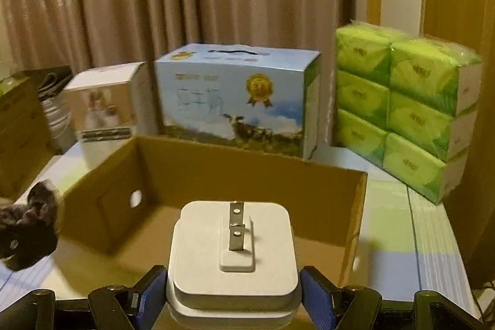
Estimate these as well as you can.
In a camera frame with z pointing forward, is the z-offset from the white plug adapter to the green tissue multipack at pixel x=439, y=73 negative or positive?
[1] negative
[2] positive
[2]
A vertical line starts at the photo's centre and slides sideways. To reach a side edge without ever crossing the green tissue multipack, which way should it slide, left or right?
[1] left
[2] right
[1]
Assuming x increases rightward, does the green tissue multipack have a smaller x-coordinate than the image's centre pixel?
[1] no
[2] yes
[1]
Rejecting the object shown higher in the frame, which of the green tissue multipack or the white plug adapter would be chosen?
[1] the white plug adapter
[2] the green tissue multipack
[1]
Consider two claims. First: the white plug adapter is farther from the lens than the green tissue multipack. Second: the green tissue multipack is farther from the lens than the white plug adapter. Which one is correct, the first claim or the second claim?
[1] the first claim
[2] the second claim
[2]
